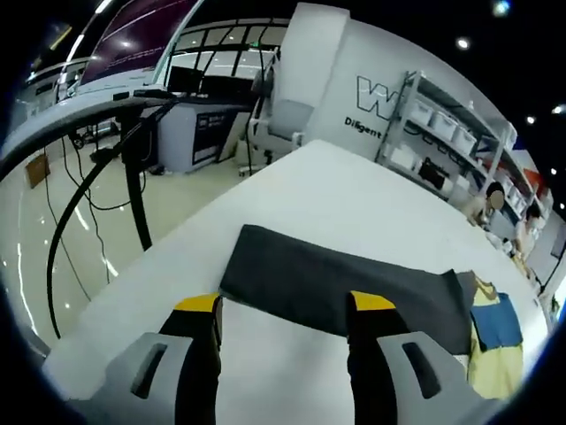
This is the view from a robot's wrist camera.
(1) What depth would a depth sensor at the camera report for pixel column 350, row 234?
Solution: About 26.1 centimeters
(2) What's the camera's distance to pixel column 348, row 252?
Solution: About 22.3 centimeters
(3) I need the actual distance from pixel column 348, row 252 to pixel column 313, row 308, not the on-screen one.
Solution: About 10.1 centimeters
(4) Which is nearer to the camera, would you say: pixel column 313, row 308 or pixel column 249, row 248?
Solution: Pixel column 313, row 308
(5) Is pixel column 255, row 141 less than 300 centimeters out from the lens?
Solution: Yes
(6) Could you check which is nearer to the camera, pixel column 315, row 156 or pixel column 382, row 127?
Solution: Pixel column 315, row 156
